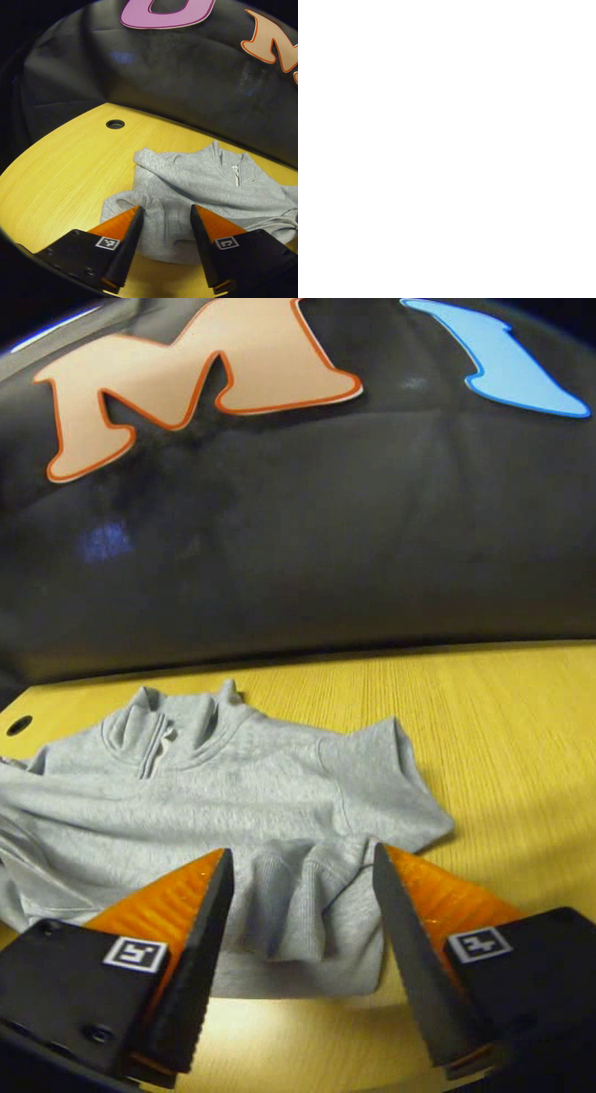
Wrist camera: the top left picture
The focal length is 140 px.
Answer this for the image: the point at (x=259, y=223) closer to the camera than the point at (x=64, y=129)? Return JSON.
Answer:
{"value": true}
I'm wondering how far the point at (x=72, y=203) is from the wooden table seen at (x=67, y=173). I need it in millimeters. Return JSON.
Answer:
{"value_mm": 64}
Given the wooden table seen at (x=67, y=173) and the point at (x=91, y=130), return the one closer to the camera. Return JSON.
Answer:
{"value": "wooden table seen at (x=67, y=173)"}
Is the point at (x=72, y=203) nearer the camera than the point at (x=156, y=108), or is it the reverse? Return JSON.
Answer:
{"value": "point at (x=72, y=203)"}
